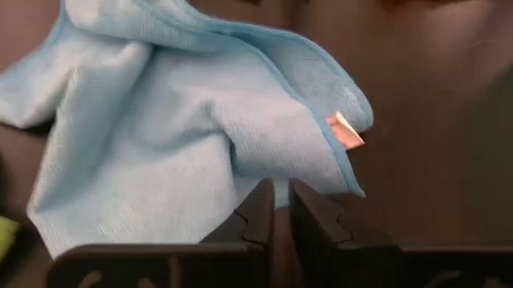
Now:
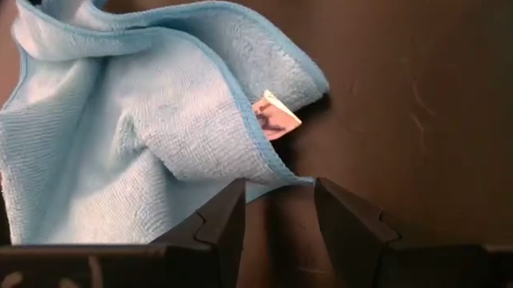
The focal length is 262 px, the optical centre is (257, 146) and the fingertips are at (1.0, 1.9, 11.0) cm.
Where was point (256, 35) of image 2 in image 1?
[321, 69]
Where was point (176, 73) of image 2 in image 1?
[241, 80]
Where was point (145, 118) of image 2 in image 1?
[227, 106]
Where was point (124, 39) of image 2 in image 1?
[201, 39]
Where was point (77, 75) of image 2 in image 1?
[134, 54]
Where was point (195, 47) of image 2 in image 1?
[263, 63]
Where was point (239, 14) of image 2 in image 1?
[312, 51]
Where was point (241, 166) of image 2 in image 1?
[316, 165]
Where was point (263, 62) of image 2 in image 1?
[323, 92]
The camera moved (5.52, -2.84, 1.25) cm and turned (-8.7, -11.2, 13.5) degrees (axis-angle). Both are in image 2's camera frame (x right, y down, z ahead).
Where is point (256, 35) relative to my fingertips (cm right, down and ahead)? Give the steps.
Same point in image 1: (321, 69)
Lens distortion: small
Without the rotation = (321, 69) rotated by (8.7, 11.2, -13.5) degrees = (356, -5)
Shift in x = 356 - 256 = 100 px
Pixels from centre = 356 - 257 = 99 px
Depth = (focal length * move right - pixels from centre * move ahead) / shift = (262 * 5.52 - 99 * 1.25) / 100 = (1446.24 - 123.75) / 100 = 1322.49 / 100 = 13.2 cm
Right of the camera = (x - centre x) * depth / focal length = (256 - 257) * 13.2 / 262 = -0.1 cm
Down from the camera = (y - centre y) * depth / focal length = (35 - 146) * 13.2 / 262 = -5.6 cm
Offset = (right, down, depth) - fingertips = (-0.1, -5.6, 13.2) - (1.0, 1.9, 11.0) = (-1.1, -7.5, 2.2) cm
Between the fingers? no
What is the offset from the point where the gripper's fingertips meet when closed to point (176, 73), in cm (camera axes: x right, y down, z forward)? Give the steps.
Same point in image 1: (241, 80)
Lens distortion: small
Without the rotation = (241, 80) rotated by (8.7, 11.2, -13.5) degrees = (272, 36)
Shift in x = 272 - 176 = 96 px
Pixels from centre = 272 - 257 = 15 px
Depth = (focal length * move right - pixels from centre * move ahead) / shift = (262 * 5.52 - 15 * 1.25) / 96 = (1446.24 - 18.75) / 96 = 1427.49 / 96 = 14.9 cm
Right of the camera = (x - centre x) * depth / focal length = (176 - 257) * 14.9 / 262 = -4.6 cm
Down from the camera = (y - centre y) * depth / focal length = (73 - 146) * 14.9 / 262 = -4.2 cm
Offset = (right, down, depth) - fingertips = (-4.6, -4.2, 14.9) - (1.0, 1.9, 11.0) = (-5.6, -6.1, 3.9) cm
Between the fingers? no
